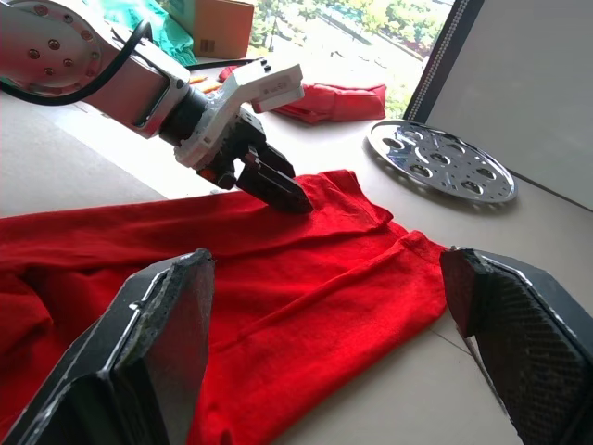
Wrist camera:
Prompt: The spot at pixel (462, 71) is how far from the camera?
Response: 24.9 inches.

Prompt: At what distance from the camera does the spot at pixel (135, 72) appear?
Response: 9.6 inches.

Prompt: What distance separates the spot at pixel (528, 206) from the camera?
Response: 19.4 inches.

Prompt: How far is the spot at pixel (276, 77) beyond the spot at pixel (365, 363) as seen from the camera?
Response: 1.4 inches.

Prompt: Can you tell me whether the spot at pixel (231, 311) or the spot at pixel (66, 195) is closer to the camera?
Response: The spot at pixel (231, 311).

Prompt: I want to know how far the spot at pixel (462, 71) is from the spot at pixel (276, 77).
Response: 19.9 inches.

